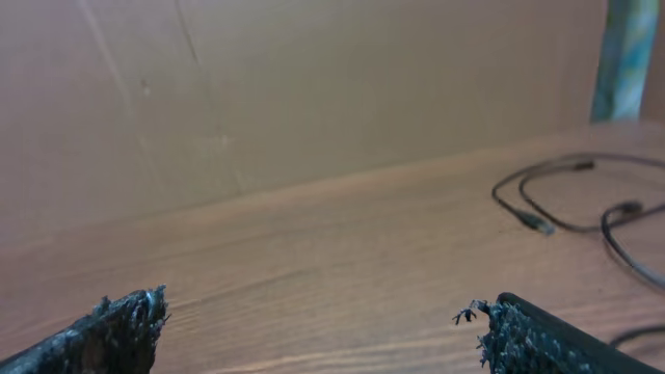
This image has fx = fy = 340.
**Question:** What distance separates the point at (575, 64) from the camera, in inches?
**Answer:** 22.7 in

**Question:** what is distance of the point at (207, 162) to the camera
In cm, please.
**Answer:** 62.0 cm

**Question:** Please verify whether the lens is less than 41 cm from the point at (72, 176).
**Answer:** Nope

